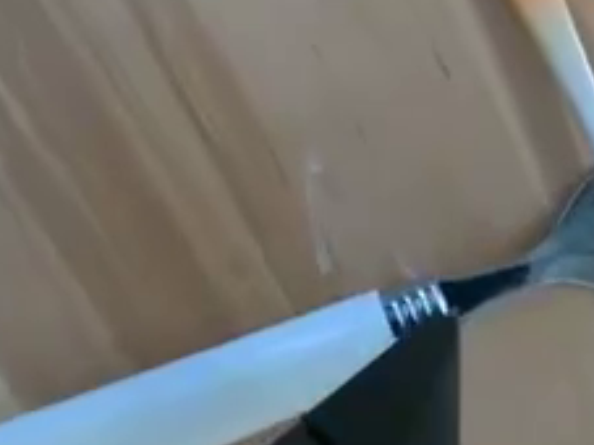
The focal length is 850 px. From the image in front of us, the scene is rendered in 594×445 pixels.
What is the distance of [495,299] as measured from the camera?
0.458ft

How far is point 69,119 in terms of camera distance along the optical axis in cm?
13.9

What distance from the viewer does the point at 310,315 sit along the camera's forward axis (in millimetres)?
138

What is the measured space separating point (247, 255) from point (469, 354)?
0.133 ft

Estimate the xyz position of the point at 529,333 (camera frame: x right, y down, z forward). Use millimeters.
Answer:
(40, 19, 141)

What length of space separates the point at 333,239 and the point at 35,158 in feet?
0.153

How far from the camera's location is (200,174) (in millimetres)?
139

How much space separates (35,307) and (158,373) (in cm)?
2.2

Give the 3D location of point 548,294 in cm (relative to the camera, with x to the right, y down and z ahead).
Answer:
(4.3, 1.2, 14.0)

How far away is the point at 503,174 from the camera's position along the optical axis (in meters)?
0.137

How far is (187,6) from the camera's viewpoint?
135mm

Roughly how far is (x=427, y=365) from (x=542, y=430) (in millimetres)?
68

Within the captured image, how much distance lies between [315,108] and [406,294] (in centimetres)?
3.3

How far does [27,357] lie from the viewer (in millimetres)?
145

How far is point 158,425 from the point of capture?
140 millimetres

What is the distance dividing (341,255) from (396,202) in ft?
0.040

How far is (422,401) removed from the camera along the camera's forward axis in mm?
77

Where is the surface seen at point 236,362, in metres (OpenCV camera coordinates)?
(-0.009, 0.022, 0.138)
